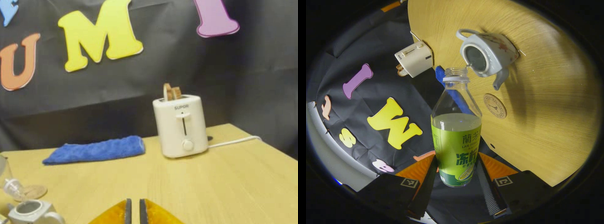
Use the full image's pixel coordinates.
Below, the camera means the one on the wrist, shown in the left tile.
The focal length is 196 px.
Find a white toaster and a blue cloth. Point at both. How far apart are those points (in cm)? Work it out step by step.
White toaster: pixel (181, 125), depth ~ 47.3 cm
Blue cloth: pixel (95, 149), depth ~ 65.3 cm
Difference in the image plane ~ 27.7 cm
Depth difference = 65.3 - 47.3 = 18.0 cm
Straight-line distance = sqrt(difference in the image plane**2 + depth difference**2) = sqrt(27.7**2 + 18.0**2) = 33.0 cm
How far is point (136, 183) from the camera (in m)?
0.397
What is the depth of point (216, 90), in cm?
66.0
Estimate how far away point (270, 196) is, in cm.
22.5
